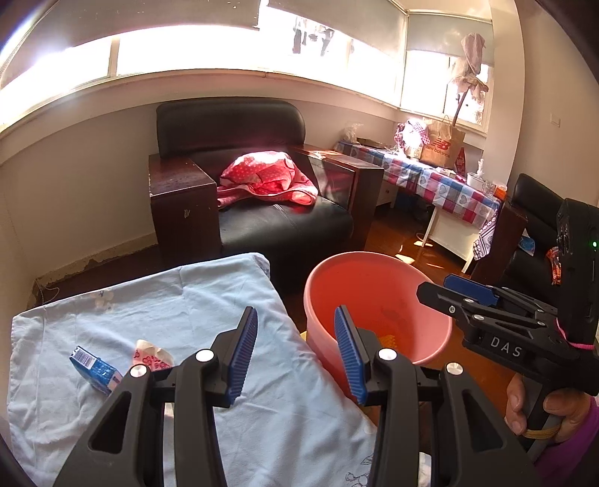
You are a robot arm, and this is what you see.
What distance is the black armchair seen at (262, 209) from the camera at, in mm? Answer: 847 millimetres
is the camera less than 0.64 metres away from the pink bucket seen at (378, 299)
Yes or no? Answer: Yes
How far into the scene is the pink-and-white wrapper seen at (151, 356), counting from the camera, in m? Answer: 0.201 metres
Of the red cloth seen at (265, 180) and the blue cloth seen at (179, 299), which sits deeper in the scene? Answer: The red cloth
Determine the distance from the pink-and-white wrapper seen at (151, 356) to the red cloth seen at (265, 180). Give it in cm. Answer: 84.5 centimetres
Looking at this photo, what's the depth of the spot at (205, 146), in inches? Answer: 36.3 inches
